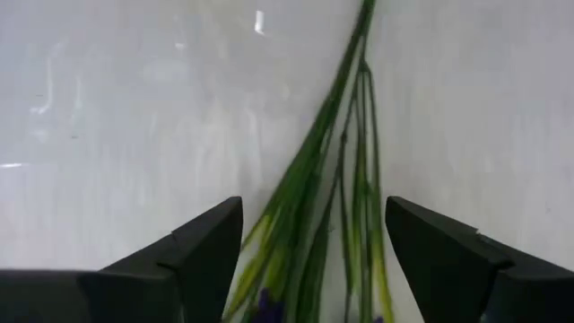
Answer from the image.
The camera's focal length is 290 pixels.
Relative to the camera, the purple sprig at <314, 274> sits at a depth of 0.142 m.
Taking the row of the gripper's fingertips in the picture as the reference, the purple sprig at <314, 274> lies below it.
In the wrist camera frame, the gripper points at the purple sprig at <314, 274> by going down.
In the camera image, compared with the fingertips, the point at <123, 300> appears lower.
